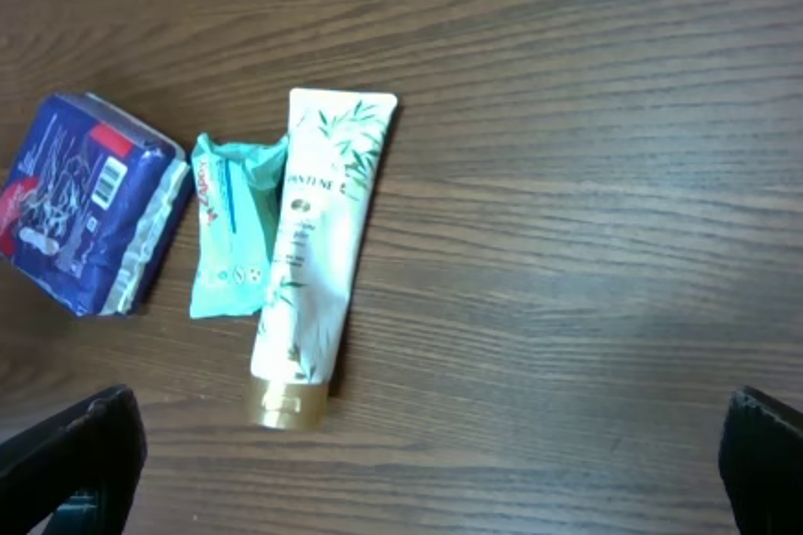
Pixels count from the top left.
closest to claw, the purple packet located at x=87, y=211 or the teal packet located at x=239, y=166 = teal packet
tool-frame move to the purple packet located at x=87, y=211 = 23.3 cm left; 10.3 cm down; 29.0 cm forward
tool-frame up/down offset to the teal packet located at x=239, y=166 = 7.2 cm down
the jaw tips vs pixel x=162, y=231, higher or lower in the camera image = lower
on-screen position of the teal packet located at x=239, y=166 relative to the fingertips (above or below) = above
